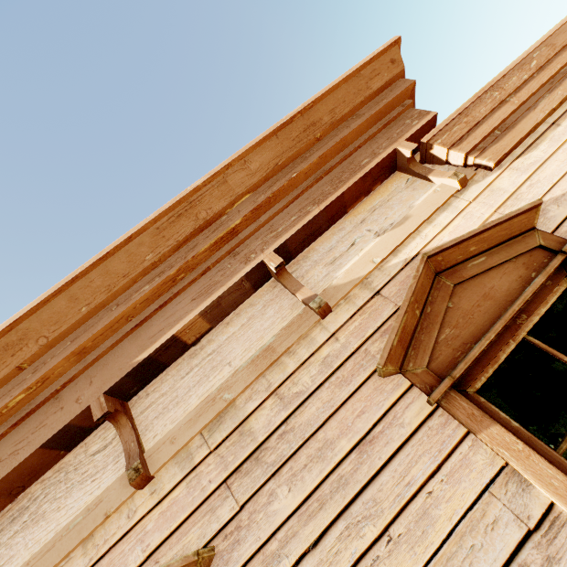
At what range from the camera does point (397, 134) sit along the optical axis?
2.39 metres

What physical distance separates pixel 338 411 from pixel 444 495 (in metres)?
0.55

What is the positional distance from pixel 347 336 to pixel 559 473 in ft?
3.37

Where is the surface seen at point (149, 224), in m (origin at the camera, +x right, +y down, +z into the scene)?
(-0.96, -0.42, 2.10)

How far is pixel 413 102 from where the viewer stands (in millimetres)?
2645

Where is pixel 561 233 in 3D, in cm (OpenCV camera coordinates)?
(165, -30, 173)

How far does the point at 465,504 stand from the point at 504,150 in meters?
2.28

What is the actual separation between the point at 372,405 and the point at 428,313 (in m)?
0.61

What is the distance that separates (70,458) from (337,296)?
200cm

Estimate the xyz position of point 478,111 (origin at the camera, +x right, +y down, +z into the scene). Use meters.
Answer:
(1.56, -1.38, 2.33)

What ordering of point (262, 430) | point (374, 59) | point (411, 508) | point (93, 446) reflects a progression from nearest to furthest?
1. point (411, 508)
2. point (262, 430)
3. point (93, 446)
4. point (374, 59)

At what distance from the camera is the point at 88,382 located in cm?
190

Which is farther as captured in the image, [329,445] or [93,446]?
[93,446]

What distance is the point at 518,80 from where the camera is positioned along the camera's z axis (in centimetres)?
241

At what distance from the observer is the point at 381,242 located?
6.74ft

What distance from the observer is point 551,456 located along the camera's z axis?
1.24 metres

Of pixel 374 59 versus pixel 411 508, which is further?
pixel 374 59

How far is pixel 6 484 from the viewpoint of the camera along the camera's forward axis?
1.73m

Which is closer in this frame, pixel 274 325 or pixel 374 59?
pixel 274 325

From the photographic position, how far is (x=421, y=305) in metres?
1.69

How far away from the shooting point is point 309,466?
1.45m

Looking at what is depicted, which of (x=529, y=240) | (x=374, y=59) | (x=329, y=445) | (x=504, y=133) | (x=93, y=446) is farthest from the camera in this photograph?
(x=374, y=59)

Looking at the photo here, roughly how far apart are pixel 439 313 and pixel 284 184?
4.59 feet
